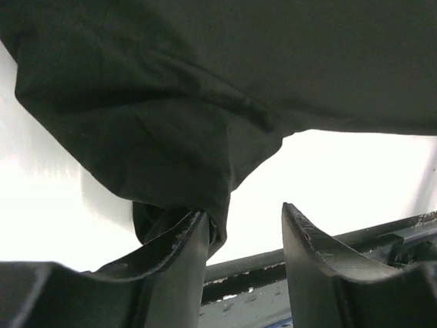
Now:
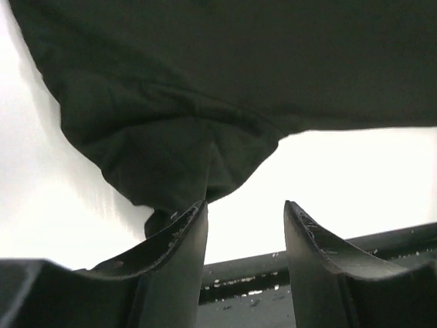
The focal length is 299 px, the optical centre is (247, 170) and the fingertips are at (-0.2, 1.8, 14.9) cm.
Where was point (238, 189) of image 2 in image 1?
[236, 188]
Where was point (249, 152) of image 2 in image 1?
[253, 148]
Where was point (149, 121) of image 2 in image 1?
[144, 99]
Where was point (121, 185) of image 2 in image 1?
[102, 171]
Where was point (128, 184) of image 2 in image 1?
[112, 172]
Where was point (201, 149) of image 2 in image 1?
[208, 143]
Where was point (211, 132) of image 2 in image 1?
[217, 121]
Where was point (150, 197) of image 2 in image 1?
[142, 190]
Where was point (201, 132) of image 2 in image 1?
[206, 119]
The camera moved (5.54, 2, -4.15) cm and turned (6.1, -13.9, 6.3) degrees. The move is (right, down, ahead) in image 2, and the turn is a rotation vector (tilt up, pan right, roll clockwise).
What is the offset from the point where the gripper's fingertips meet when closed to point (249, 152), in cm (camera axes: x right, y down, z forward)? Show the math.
Same point in image 1: (253, 148)
Lens distortion: small
Corrected for the turn = (253, 148) rotated by (-6.1, 13.9, -6.3) degrees = (326, 175)
Shift in x = 326 - 249 = 77 px
Pixels from centre = 326 - 247 = 79 px
Depth = (focal length * move right - pixels from centre * move ahead) / shift = (299 * 5.54 - 79 * (-4.15)) / 77 = (1656.46 - (-327.85)) / 77 = 1984.31 / 77 = 25.8 cm
Right of the camera = (x - centre x) * depth / focal length = (249 - 247) * 25.8 / 299 = 0.2 cm
Down from the camera = (y - centre y) * depth / focal length = (152 - 170) * 25.8 / 299 = -1.6 cm
Offset = (right, down, depth) - fingertips = (0.2, -1.6, 25.8) - (-0.2, 1.8, 14.9) = (0.4, -3.4, 10.9) cm
Would the fingertips close on that exact spot? no
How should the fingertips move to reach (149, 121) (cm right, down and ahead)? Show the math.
Same point in image 1: (144, 99)
Lens distortion: small
Corrected for the turn = (144, 99) rotated by (-6.1, 13.9, -6.3) degrees = (216, 142)
Shift in x = 216 - 149 = 67 px
Pixels from centre = 216 - 247 = -31 px
Depth = (focal length * move right - pixels from centre * move ahead) / shift = (299 * 5.54 - (-31) * (-4.15)) / 67 = (1656.46 - 128.65) / 67 = 1527.81 / 67 = 22.8 cm
Right of the camera = (x - centre x) * depth / focal length = (149 - 247) * 22.8 / 299 = -7.5 cm
Down from the camera = (y - centre y) * depth / focal length = (121 - 170) * 22.8 / 299 = -3.7 cm
Offset = (right, down, depth) - fingertips = (-7.5, -3.7, 22.8) - (-0.2, 1.8, 14.9) = (-7.3, -5.5, 7.9) cm
Would the fingertips close on that exact spot? no
